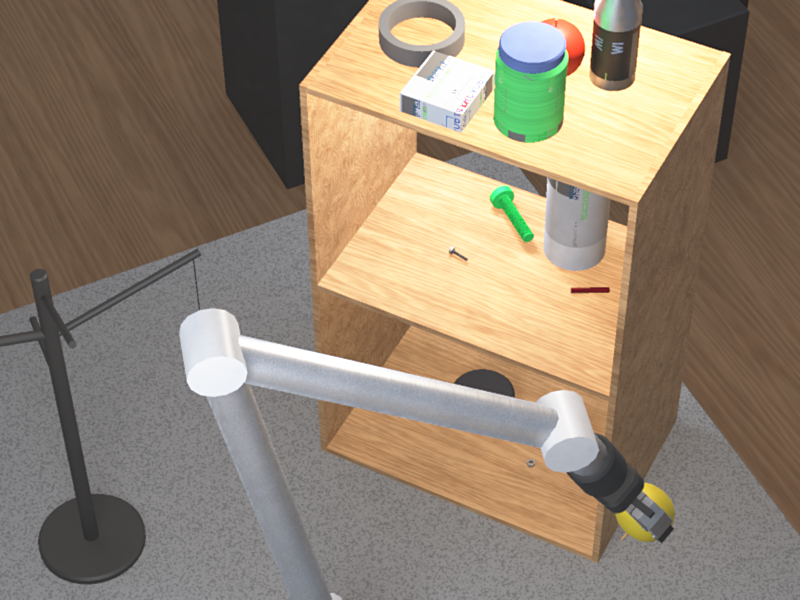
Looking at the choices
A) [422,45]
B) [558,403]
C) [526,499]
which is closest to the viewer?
[558,403]

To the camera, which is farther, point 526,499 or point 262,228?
point 262,228

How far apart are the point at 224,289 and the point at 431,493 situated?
1.532 ft

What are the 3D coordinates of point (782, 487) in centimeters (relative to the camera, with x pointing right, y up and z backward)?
(65.5, -32.1, -346.4)

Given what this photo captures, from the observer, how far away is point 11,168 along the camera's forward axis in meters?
4.011

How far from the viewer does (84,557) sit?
2547mm

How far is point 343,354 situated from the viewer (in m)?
2.604

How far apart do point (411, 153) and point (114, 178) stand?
152.7 cm

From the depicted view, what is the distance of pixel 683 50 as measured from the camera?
2.241m

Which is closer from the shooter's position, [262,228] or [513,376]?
[513,376]

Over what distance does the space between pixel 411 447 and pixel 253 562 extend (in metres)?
0.267

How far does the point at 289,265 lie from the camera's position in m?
2.906

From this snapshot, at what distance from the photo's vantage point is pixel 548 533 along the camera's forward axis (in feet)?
8.441

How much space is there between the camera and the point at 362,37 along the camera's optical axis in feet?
7.414

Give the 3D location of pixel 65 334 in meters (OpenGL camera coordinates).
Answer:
(-0.351, -0.036, -2.125)

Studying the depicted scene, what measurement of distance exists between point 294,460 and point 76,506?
0.950 ft

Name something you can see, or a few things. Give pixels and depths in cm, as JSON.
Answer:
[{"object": "bolt", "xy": [506, 203], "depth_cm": 249.7}, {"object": "jar", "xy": [530, 82], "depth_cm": 207.1}]

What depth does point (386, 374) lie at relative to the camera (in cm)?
199.3
